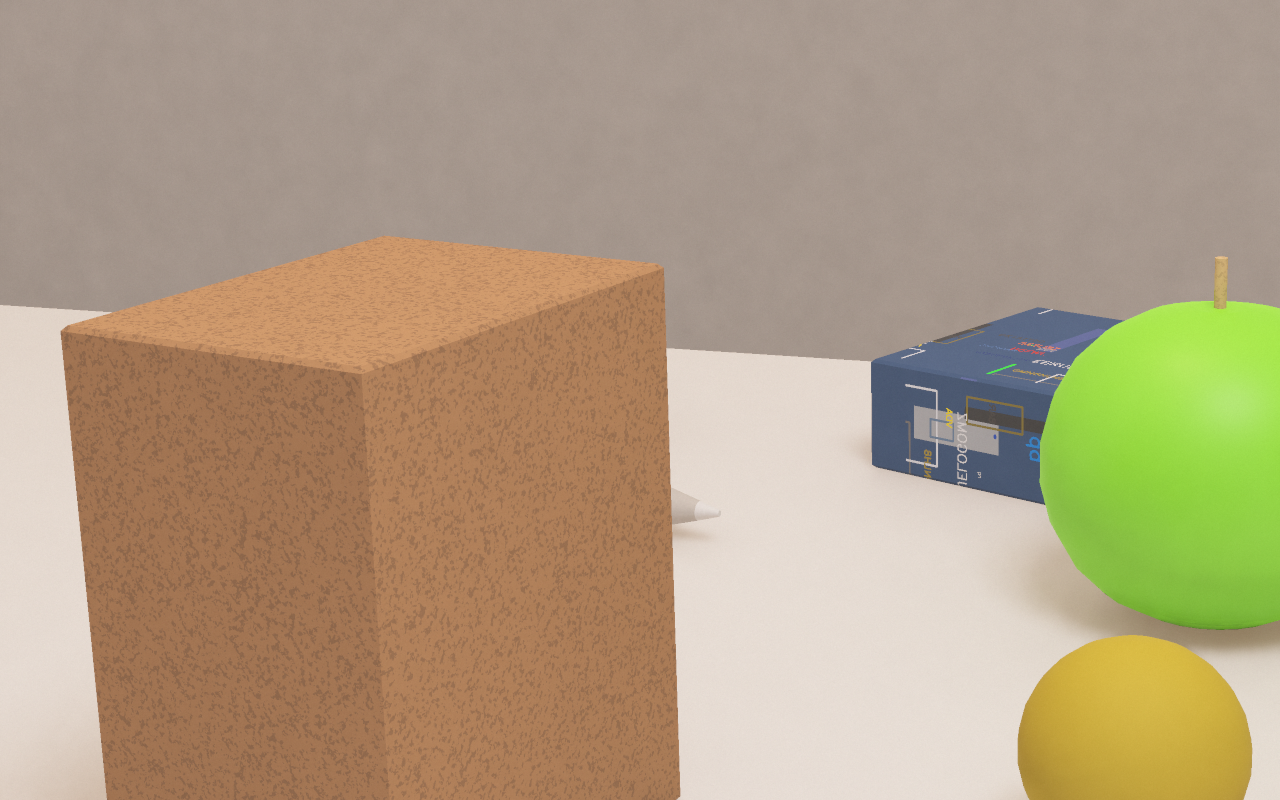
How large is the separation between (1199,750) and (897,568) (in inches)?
6.52

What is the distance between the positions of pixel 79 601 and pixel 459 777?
19.3 centimetres

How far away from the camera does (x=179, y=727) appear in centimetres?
36.6

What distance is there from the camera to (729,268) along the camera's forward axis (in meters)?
3.794

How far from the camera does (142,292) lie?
4291mm

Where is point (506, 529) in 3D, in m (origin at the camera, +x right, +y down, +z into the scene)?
(-0.020, 0.020, 0.362)

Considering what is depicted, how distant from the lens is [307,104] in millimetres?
4046

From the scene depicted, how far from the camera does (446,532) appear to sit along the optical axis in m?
0.349

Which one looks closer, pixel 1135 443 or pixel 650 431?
pixel 650 431

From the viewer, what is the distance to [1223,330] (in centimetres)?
46.6

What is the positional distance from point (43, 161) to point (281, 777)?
4113 mm

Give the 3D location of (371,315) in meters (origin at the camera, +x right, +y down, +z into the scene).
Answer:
(-0.041, -0.013, 0.360)

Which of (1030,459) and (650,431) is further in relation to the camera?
(1030,459)

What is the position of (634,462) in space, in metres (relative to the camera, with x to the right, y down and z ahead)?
(-0.001, 0.010, 0.389)

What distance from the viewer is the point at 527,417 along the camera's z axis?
1.190 feet

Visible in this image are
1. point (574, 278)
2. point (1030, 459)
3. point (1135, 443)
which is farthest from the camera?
point (1030, 459)

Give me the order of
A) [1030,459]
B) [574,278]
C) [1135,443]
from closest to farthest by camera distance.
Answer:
1. [574,278]
2. [1135,443]
3. [1030,459]

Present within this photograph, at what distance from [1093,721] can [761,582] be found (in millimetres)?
160

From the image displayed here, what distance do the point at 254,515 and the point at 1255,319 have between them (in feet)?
0.718

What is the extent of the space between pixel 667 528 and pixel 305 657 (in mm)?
77

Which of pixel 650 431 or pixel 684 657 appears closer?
pixel 650 431

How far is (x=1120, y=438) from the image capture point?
0.461 meters

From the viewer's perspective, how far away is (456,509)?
350 mm
